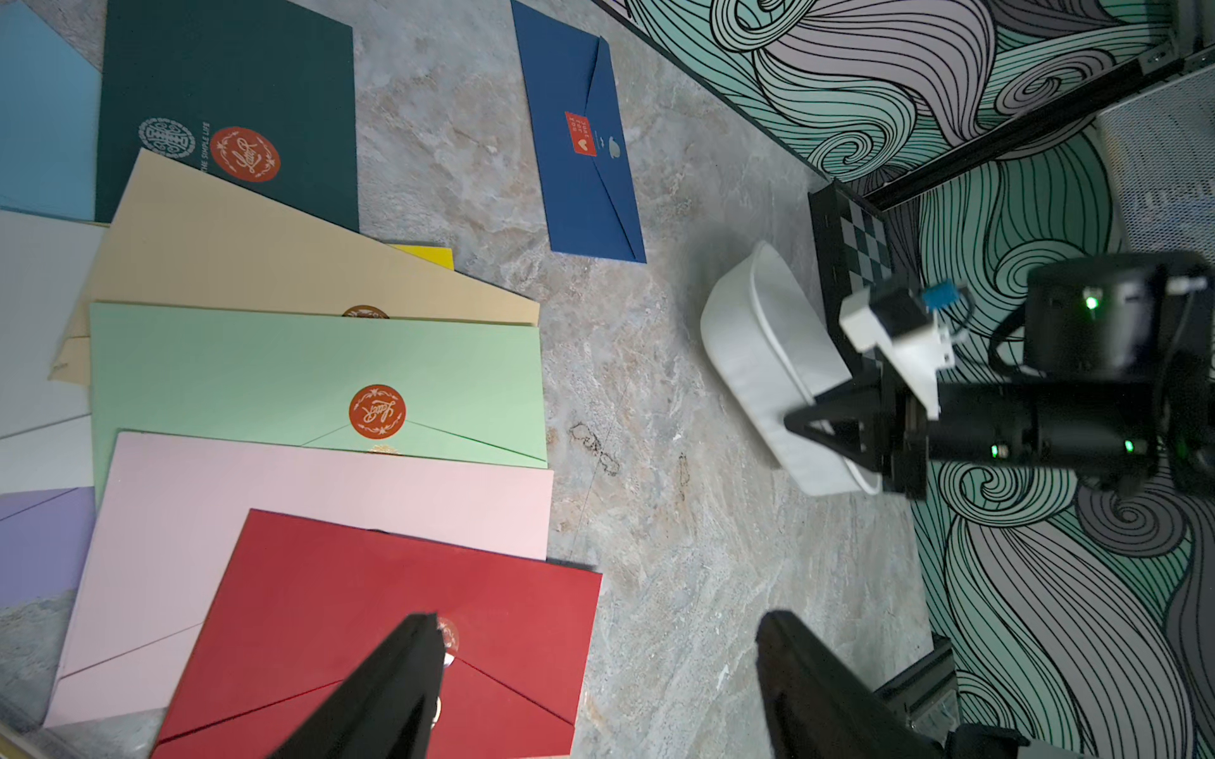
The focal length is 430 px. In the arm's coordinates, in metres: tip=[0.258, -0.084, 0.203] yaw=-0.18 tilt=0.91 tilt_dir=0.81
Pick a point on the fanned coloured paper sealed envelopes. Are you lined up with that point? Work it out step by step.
Fanned coloured paper sealed envelopes: pixel (314, 389)
Spot straight below the gripper: (407, 552)
Offset right in the image ≈ -0.058 m
Offset up in the image ≈ 0.085 m
Image right, in the arm's axes = (cos(yaw), sin(yaw)) = (cos(-0.18), sin(-0.18)) = (0.984, -0.179)
Image up, in the arm's axes = (-sin(yaw), cos(yaw)) = (0.179, 0.984)
Move = offset right × image right + offset up × image up = -0.058 × (0.984, -0.179) + 0.085 × (0.179, 0.984) = (-0.042, 0.094) m
Goal = tip + move = (0.258, -0.084) + (-0.042, 0.094) = (0.216, 0.010) m
Distance to move = √((-0.042)² + 0.094²) = 0.103 m
Lined up (within 0.02 m)? 0.103 ≥ 0.02, so no
